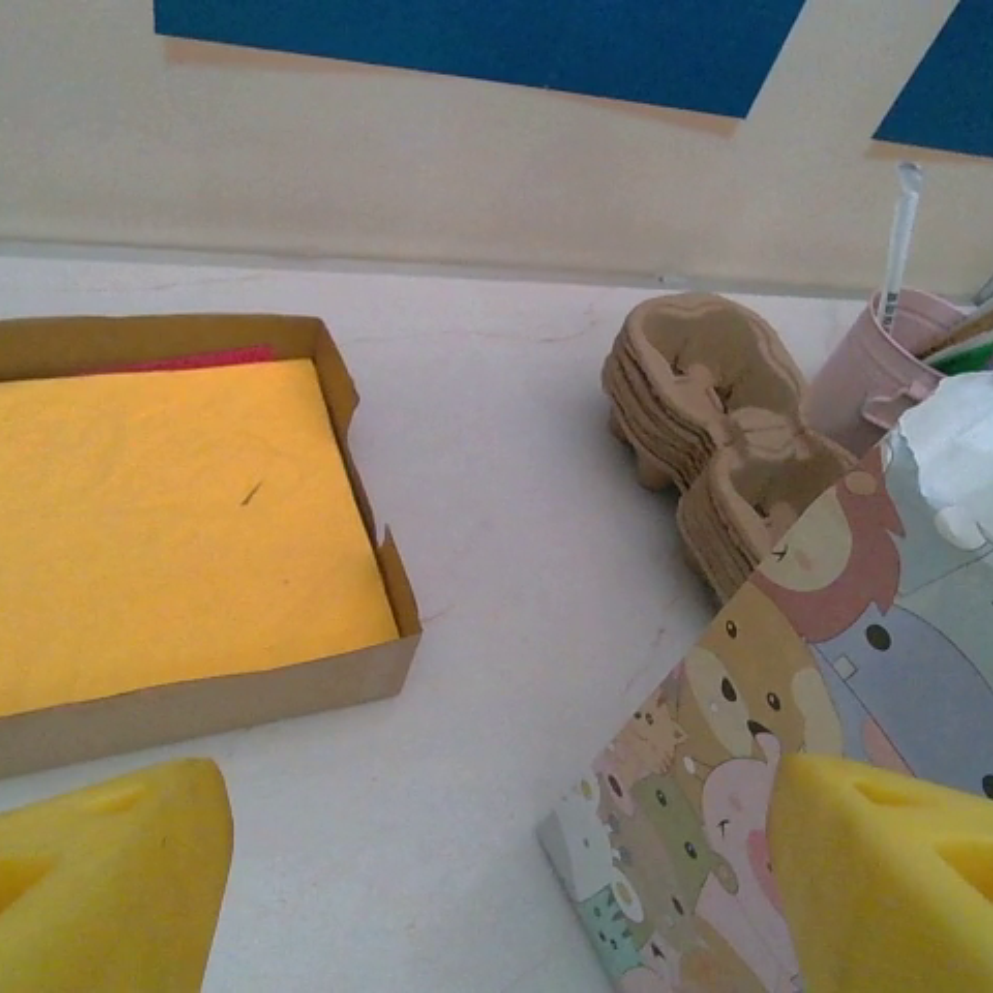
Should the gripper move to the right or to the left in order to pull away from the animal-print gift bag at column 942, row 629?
Left
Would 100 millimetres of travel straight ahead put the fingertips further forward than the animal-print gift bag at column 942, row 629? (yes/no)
Yes
